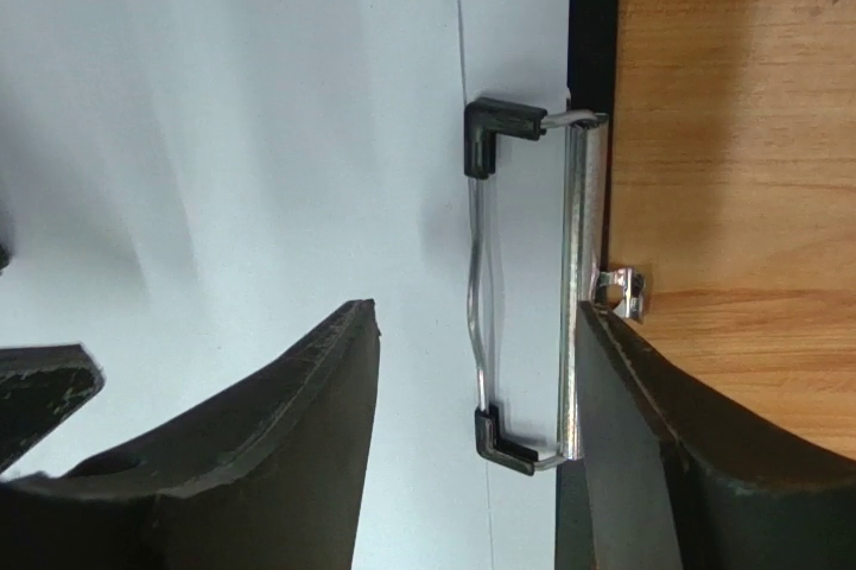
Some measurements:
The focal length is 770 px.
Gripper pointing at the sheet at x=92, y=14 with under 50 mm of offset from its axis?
No
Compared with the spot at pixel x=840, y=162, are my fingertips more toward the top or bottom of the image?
Bottom
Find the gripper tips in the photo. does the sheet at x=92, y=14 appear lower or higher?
Higher
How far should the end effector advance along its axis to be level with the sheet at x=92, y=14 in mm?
About 55 mm
